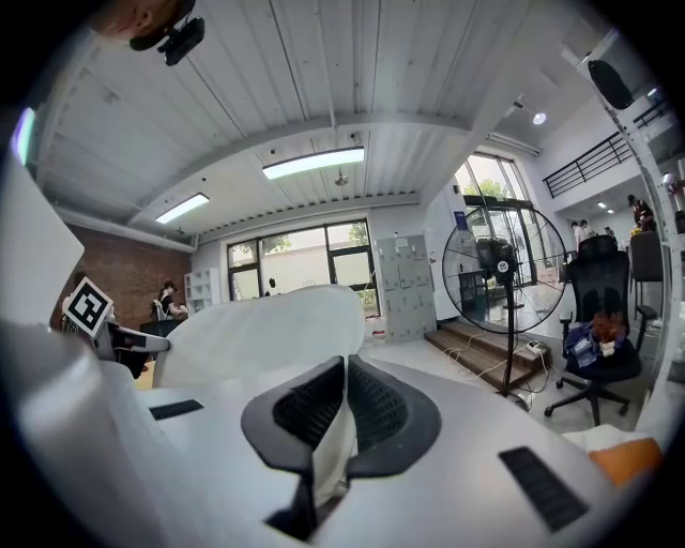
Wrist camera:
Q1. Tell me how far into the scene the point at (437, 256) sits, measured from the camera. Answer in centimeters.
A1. About 296.7 centimeters.

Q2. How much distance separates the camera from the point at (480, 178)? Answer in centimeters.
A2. It's 387.8 centimeters away.

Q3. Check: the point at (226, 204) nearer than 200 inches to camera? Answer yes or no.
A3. yes

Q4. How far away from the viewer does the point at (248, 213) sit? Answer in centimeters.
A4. It's 329.9 centimeters away.

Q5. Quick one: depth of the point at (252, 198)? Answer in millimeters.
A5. The depth is 2786 millimeters.

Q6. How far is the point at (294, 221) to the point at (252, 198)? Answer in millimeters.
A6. I get 1146 millimeters.

